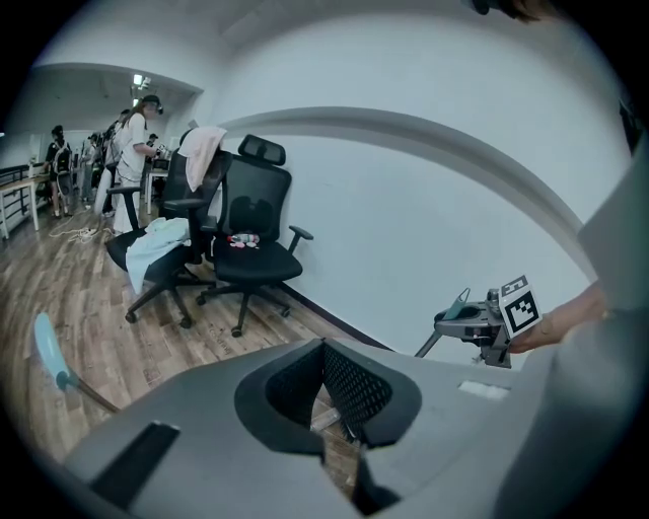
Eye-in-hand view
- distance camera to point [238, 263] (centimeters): 76.8
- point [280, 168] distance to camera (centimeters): 107.1
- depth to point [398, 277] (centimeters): 91.4
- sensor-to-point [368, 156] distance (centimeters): 84.8
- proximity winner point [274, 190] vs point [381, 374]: point [381, 374]
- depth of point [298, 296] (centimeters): 132.8
